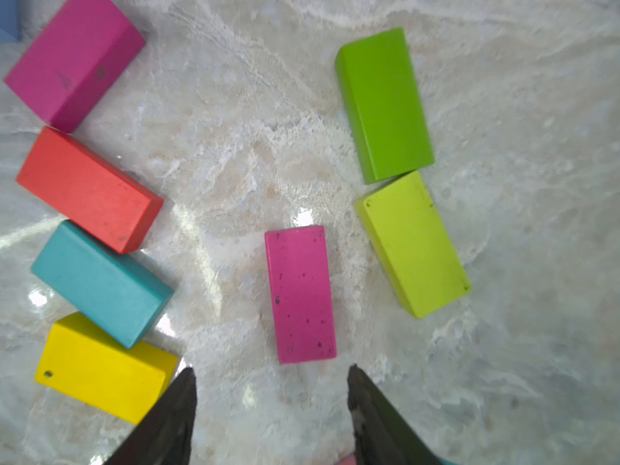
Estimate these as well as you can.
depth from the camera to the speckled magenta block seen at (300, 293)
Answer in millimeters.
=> It's about 123 mm away.
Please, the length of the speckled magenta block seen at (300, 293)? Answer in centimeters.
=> I'd guess 6.0 cm.
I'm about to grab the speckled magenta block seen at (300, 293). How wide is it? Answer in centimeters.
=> Somewhere near 2.8 cm.
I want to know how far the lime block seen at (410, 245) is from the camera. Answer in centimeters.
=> Roughly 12.1 cm from the viewpoint.
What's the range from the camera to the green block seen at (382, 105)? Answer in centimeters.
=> Around 11.7 cm.
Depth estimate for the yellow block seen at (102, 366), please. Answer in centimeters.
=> It's roughly 12.6 cm from the lens.
